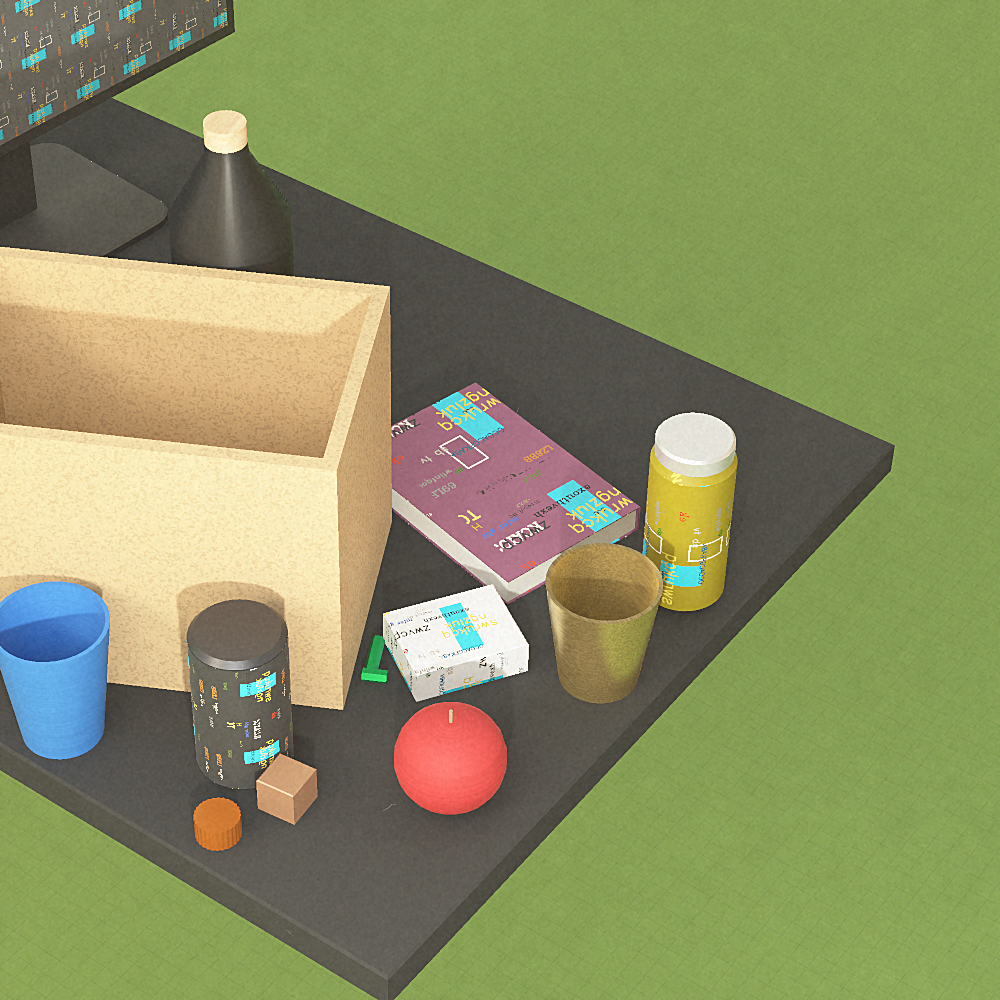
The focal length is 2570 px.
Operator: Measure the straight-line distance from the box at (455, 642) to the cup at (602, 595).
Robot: around 0.11 m
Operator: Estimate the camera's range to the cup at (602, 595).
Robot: around 1.81 m
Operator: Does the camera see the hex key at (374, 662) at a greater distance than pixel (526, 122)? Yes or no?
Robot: no
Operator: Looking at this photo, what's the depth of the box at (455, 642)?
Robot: around 1.80 m
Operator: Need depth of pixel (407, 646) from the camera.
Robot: around 1.80 m
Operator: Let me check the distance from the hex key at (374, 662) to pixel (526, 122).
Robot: around 1.99 m
